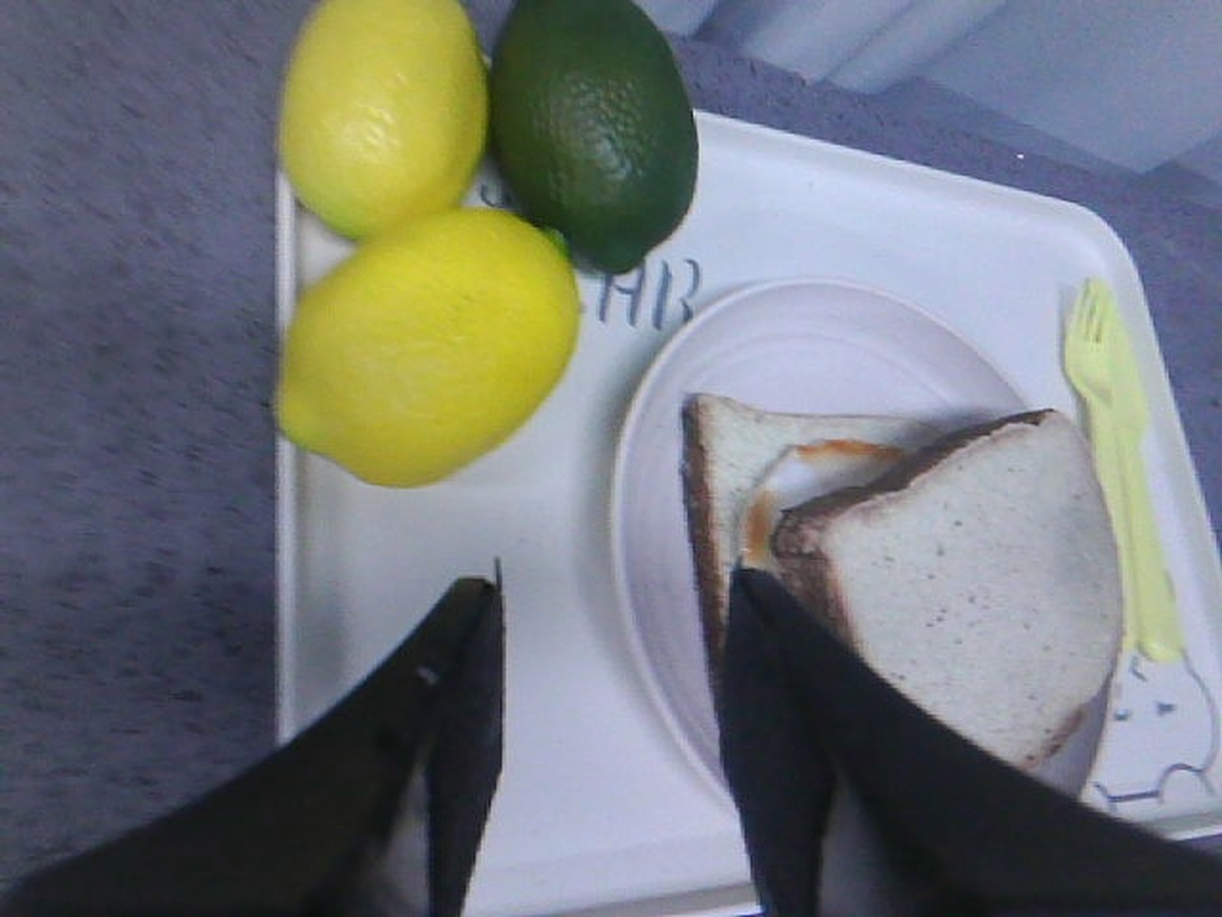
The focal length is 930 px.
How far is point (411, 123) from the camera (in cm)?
23.9
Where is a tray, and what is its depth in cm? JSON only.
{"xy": [613, 820], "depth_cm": 26.5}
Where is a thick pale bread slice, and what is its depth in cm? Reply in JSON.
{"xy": [965, 572], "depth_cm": 28.0}
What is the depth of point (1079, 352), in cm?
41.3
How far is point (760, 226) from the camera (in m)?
0.36
